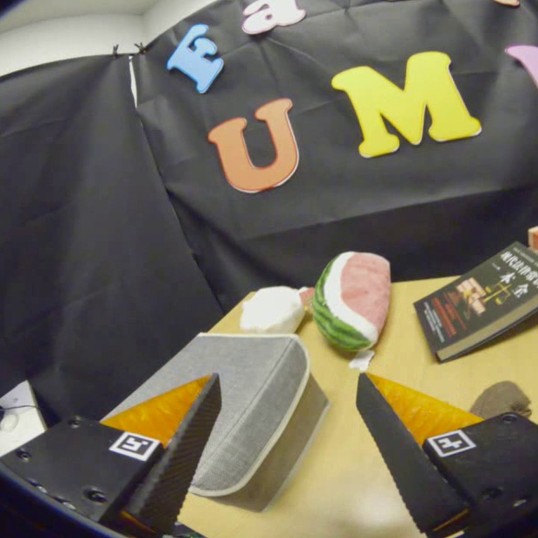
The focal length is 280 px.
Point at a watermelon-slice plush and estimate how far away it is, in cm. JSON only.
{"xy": [352, 288], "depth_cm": 52.2}
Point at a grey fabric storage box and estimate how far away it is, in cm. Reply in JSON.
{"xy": [275, 401], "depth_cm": 28.4}
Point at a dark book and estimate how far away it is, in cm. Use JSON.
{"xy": [468, 311], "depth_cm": 41.6}
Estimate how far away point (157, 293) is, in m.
0.984
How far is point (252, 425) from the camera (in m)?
0.244
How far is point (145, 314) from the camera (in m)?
0.942
